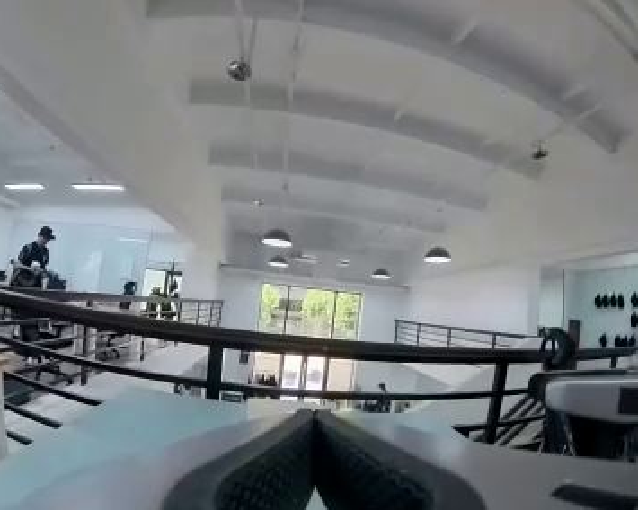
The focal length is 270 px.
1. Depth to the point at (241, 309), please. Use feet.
19.7 ft
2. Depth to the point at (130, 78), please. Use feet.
6.6 ft
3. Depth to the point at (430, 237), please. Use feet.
20.8 ft
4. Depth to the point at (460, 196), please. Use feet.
16.5 ft
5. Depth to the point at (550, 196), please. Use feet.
12.3 ft
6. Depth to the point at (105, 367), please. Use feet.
2.9 ft
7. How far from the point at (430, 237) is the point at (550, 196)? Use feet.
9.5 ft
